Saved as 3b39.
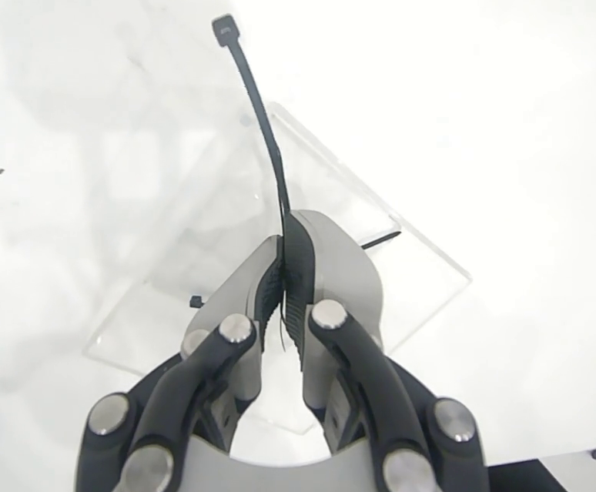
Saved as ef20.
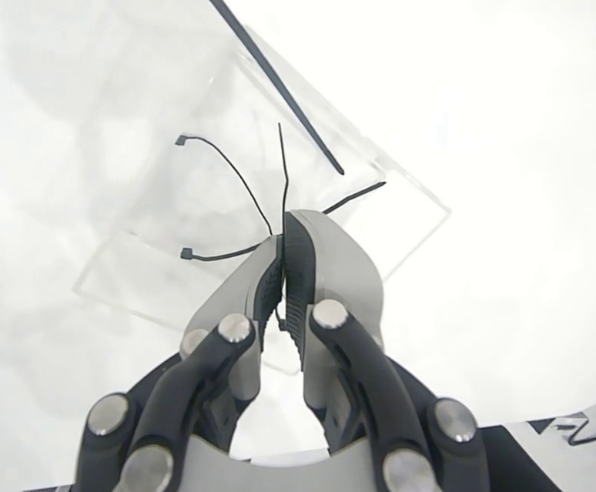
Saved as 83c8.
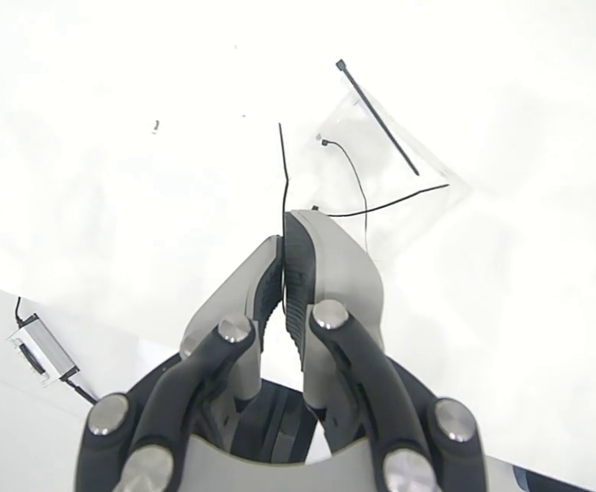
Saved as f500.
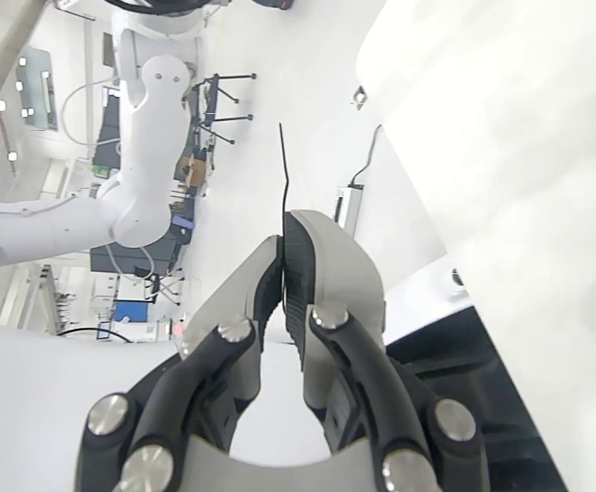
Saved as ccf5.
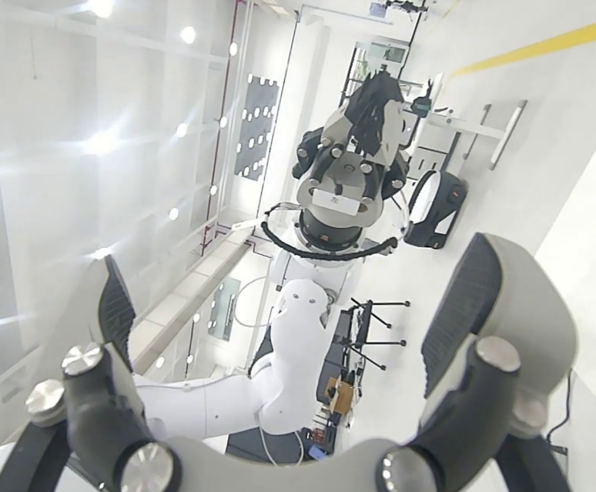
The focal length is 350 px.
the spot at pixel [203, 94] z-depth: 773.8 cm
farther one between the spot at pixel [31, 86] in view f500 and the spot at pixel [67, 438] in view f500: the spot at pixel [31, 86] in view f500
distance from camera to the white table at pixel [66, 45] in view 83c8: 26.9 cm
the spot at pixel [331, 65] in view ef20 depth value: 13.1 cm
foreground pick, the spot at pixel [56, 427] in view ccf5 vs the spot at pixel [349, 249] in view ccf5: the spot at pixel [56, 427] in view ccf5
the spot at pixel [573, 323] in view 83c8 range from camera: 25.4 cm
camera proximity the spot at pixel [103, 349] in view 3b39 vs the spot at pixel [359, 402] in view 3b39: the spot at pixel [359, 402] in view 3b39
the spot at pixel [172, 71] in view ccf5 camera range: 670.3 cm
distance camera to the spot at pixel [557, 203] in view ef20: 19.7 cm
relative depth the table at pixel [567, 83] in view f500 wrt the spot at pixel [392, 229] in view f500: -116.4 cm
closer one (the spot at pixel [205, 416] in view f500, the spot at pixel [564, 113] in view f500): the spot at pixel [205, 416] in view f500
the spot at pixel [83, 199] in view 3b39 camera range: 12.3 cm
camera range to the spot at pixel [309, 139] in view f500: 226.3 cm
